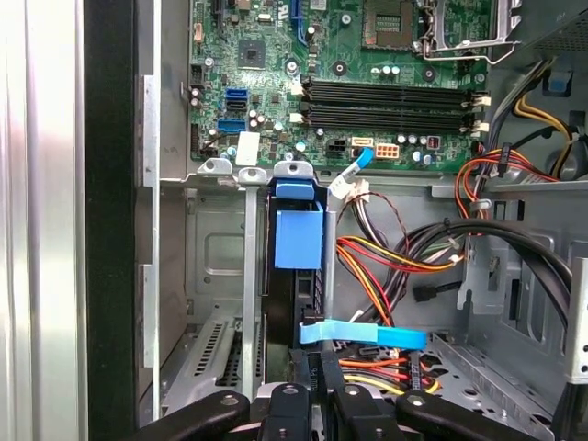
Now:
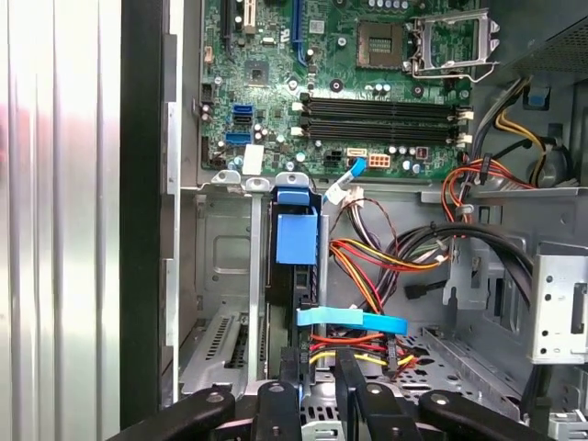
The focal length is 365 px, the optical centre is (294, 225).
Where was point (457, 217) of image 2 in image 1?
[471, 213]
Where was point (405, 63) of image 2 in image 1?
[415, 44]
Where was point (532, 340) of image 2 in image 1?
[572, 356]
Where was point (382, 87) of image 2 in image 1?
[390, 70]
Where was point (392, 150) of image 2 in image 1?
[401, 139]
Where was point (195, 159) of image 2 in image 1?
[184, 149]
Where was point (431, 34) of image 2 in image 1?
[444, 11]
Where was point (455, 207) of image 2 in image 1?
[469, 202]
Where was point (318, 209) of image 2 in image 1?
[323, 205]
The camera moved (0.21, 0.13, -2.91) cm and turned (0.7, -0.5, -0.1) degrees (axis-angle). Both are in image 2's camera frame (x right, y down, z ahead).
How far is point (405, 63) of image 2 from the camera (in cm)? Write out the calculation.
Same point in image 1: (415, 44)
Lens distortion: small
With the camera's turn undone = (415, 44) rotated by (-0.7, 0.5, 0.1) degrees = (418, 49)
Disparity in y = 49 - 63 = -14 px
Pixels from centre = 49 - 225 = -176 px
Depth = (focal length · move down - pixels from centre · move ahead) / disparity = (365 · 0.13 - (-176) · (-2.91)) / (-14) = (47.45 - 512.16) / (-14) = -464.71 / (-14) = 33.2 cm
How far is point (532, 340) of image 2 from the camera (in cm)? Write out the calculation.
Same point in image 1: (572, 356)
Lens distortion: small
With the camera's turn undone = (572, 356) rotated by (-0.7, 0.5, 0.1) degrees = (578, 362)
Disparity in x = 578 - 532 = 46 px
Pixels from centre = 578 - 294 = 284 px
Depth = (focal length · move right - pixels from centre · move ahead) / disparity = (365 · 0.21 - 284 · (-2.91)) / 46 = (76.65 - (-826.44)) / 46 = 903.09 / 46 = 19.6 cm
